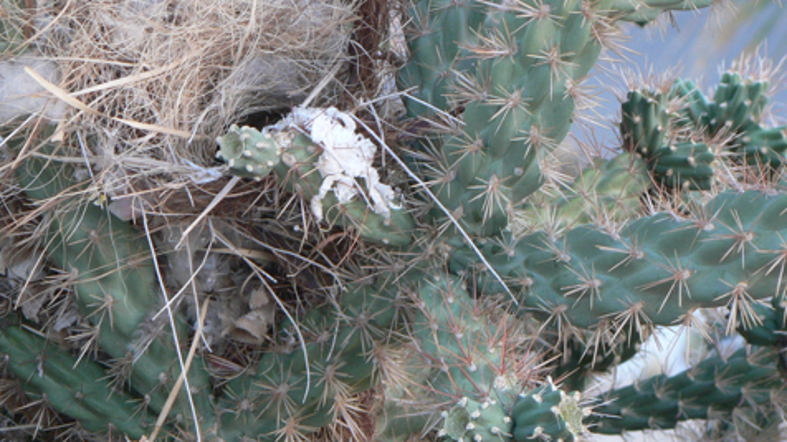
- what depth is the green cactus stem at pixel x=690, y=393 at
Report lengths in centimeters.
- 55.1 cm.
